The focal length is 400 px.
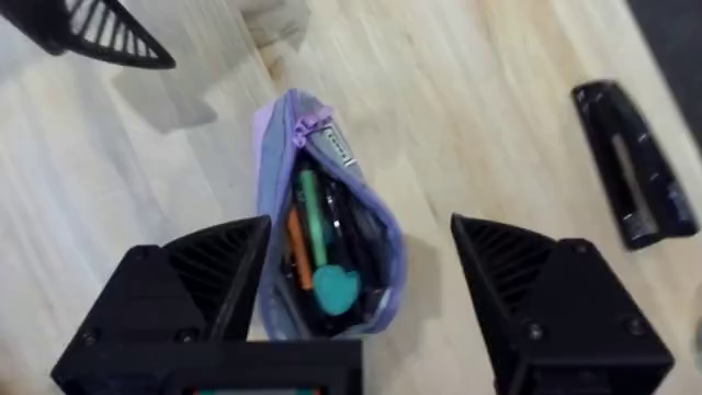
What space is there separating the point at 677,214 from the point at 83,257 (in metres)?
0.532

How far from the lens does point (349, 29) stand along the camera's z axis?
399 mm

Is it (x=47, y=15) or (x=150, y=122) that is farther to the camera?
(x=150, y=122)

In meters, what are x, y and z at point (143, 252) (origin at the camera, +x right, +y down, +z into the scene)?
(-0.074, 0.021, 0.141)

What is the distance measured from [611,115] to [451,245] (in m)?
0.208

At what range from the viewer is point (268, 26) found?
0.386 metres

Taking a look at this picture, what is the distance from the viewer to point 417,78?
0.406m

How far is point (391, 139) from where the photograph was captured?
39.5cm

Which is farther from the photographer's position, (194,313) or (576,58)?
(576,58)

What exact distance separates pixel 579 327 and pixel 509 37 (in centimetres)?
39.3

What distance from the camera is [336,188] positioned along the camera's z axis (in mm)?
337

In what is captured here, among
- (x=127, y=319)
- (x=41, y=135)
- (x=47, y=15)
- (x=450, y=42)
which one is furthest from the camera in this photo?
(x=450, y=42)

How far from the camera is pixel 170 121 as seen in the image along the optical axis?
36.4 centimetres

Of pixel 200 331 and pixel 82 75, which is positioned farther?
pixel 82 75

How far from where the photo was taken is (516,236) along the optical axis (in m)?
0.151

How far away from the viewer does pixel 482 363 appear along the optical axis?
38.8 centimetres

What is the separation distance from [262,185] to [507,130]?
0.843 feet

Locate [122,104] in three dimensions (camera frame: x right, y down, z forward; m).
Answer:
(-0.209, -0.078, 0.358)

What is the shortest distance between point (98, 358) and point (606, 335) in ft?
0.429

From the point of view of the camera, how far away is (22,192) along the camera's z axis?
340 mm

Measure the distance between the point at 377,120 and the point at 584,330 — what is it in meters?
0.310

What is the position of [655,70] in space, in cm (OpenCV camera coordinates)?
(34.2, -13.8, 45.7)

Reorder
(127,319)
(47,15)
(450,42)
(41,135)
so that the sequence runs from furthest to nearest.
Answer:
1. (450,42)
2. (41,135)
3. (47,15)
4. (127,319)
